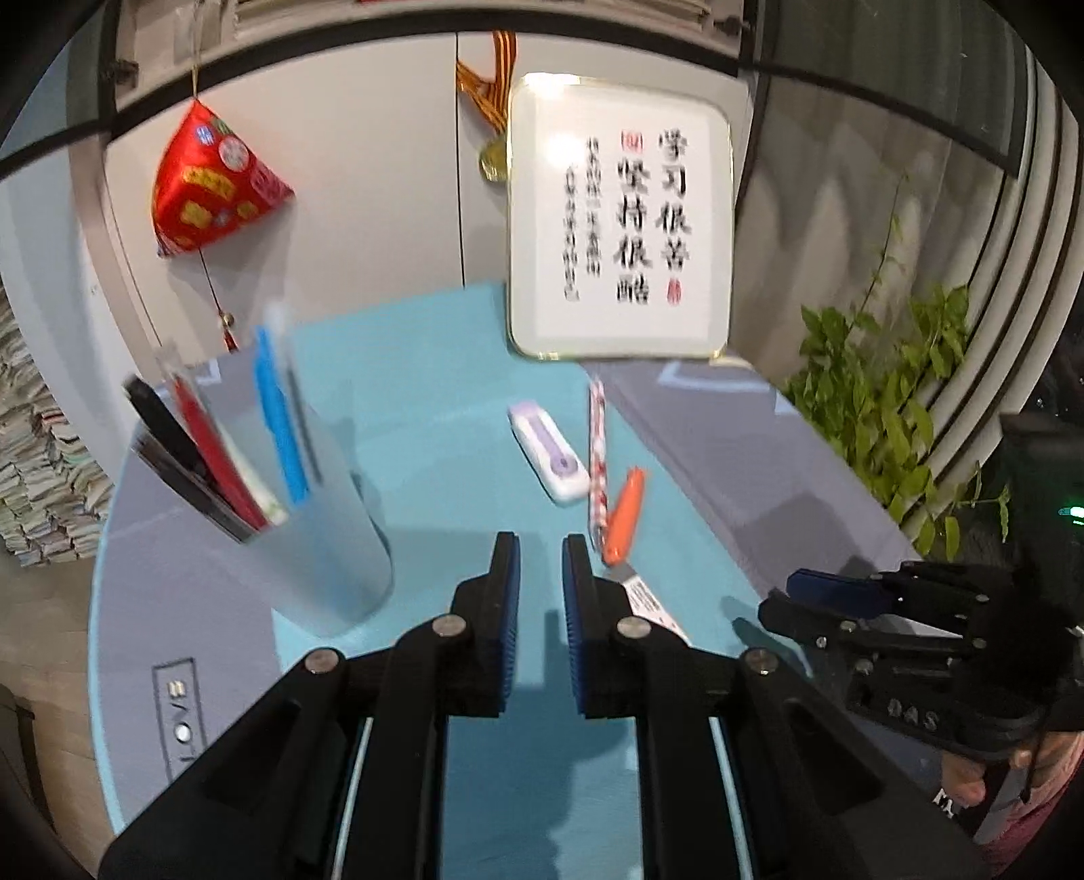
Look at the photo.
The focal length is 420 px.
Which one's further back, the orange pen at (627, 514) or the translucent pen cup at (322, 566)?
orange pen

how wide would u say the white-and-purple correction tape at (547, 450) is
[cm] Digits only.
2.6

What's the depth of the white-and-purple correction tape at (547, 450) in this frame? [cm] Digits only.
24.7

